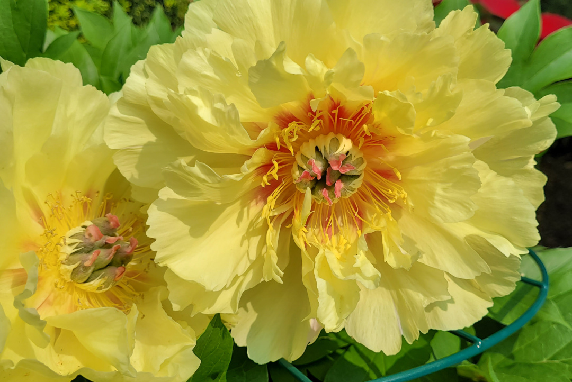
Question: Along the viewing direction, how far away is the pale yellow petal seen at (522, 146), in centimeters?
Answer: 25.1 centimeters

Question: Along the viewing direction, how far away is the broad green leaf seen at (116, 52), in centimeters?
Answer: 30.5 centimeters

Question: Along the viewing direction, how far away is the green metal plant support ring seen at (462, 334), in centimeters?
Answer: 27.0 centimeters

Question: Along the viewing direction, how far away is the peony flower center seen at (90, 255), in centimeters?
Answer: 25.5 centimeters

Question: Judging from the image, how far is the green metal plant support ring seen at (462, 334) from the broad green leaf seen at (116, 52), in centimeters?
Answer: 22.2 centimeters

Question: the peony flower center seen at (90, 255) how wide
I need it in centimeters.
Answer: 6.0 centimeters

